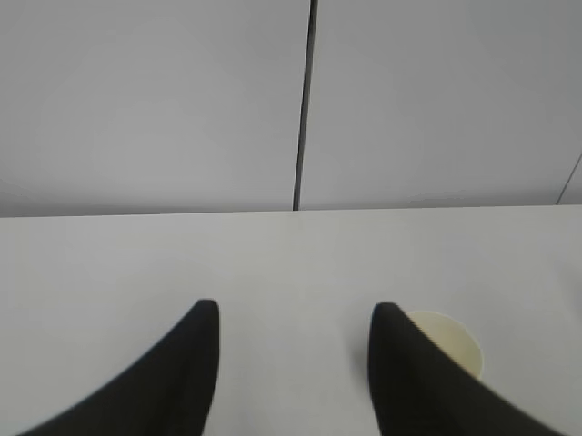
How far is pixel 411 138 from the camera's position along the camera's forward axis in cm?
56.0

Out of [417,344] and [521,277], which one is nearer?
[417,344]

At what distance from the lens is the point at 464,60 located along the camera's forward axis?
504mm

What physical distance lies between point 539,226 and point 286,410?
0.420 m

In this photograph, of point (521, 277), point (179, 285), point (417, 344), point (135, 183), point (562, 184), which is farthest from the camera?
point (562, 184)

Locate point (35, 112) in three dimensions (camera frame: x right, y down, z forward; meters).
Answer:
(-0.279, -0.099, 0.491)

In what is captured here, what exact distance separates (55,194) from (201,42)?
272mm

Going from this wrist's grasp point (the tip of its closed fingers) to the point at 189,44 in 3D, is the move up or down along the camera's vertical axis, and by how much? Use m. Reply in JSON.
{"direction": "up", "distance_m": 0.195}

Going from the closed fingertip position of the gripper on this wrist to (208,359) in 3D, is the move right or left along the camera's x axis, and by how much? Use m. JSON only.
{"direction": "left", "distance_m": 0.021}

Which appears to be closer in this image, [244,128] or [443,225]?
[244,128]

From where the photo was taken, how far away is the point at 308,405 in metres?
0.379

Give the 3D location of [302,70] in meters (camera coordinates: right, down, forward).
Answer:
(0.012, -0.145, 0.487)

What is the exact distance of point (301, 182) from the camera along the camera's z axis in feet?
1.889

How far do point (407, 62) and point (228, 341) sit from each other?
0.351m

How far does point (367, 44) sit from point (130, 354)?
0.388m

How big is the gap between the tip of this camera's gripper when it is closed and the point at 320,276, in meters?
0.383

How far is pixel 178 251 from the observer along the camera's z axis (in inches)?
20.41

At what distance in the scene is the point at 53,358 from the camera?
0.401 meters

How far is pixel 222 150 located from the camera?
53.9 centimetres

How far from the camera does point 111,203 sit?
0.575m

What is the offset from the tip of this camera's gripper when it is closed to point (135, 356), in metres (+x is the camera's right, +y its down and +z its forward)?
(-0.143, 0.107, 0.286)

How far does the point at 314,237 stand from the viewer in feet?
1.809

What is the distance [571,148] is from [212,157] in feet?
1.561

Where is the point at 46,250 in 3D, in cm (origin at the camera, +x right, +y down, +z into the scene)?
(-27.5, 5.3, 50.7)

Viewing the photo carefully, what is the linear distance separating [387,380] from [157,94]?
0.452 meters

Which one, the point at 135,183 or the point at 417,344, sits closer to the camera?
the point at 417,344

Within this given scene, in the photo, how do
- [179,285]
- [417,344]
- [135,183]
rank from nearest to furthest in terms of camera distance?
[417,344] → [179,285] → [135,183]
